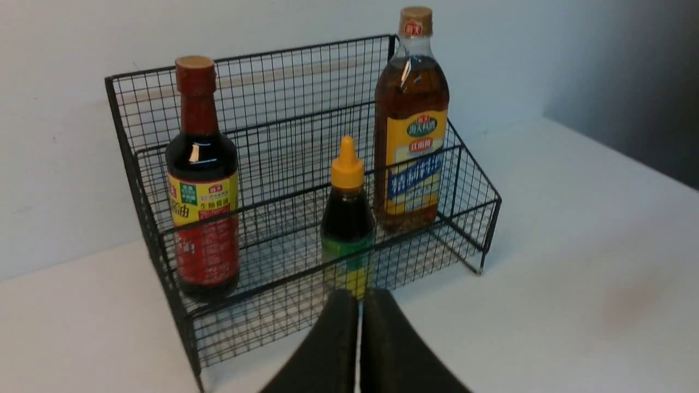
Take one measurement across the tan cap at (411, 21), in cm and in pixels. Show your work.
Real span ≈ 3.1 cm
Endpoints: (400, 21), (431, 21)
Span in pixels = 431 - 400 = 31 px
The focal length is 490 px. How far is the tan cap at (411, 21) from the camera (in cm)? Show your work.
Depth = focal length · real span / span in pixels = 490 · 3.1 / 31 = 49.0 cm
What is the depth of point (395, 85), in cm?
52.1
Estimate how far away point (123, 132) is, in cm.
49.6
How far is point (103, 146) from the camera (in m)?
0.553
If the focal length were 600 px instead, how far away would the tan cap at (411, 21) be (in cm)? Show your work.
Depth = focal length · real span / span in pixels = 600 · 3.1 / 31 = 60.0 cm
